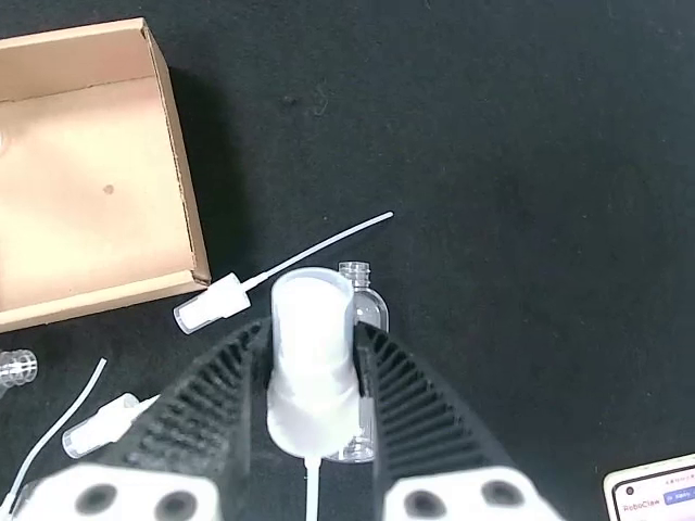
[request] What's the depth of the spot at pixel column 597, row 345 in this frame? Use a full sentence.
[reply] Looking through the camera, the spot at pixel column 597, row 345 is about 31.4 centimeters away.
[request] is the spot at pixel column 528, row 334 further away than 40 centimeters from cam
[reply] No.
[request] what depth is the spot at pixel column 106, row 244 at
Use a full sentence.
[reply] The spot at pixel column 106, row 244 appears at a camera distance of 30.3 centimeters.
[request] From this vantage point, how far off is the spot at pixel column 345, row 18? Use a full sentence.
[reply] The z-distance from the camera to the spot at pixel column 345, row 18 is 32.3 centimeters.
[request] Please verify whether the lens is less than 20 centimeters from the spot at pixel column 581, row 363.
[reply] No.
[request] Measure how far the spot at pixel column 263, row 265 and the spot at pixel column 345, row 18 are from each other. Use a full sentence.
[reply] A string stretched from the spot at pixel column 263, row 265 to the spot at pixel column 345, row 18 would measure 16.9 centimeters.
